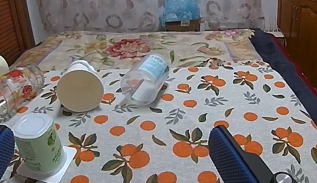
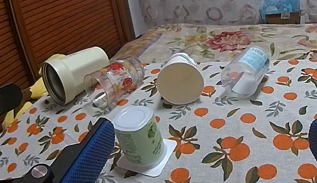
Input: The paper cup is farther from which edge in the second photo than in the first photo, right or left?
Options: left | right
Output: left
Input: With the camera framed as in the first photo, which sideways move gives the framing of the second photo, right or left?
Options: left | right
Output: left
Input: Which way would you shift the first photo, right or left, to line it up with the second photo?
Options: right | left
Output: right
